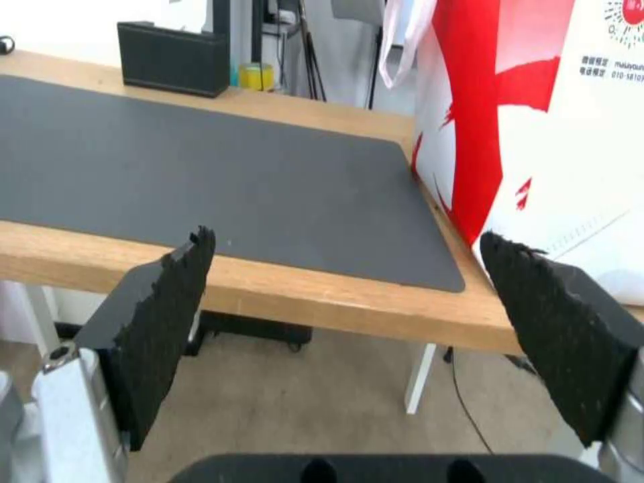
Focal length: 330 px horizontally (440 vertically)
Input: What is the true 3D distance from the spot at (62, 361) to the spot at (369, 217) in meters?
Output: 0.347
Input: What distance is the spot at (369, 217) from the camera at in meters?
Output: 0.393
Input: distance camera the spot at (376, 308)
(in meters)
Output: 0.274
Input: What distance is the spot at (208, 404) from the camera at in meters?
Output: 1.220
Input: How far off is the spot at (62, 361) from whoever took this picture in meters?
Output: 0.069
